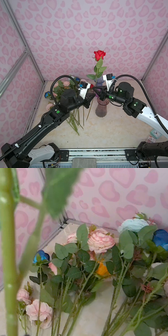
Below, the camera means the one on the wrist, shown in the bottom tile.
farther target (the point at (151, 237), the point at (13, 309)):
point at (151, 237)
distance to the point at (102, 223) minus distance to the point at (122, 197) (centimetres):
12.8
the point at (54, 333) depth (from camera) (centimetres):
51.8
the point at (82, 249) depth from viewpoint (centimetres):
64.1
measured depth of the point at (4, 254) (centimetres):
6.5
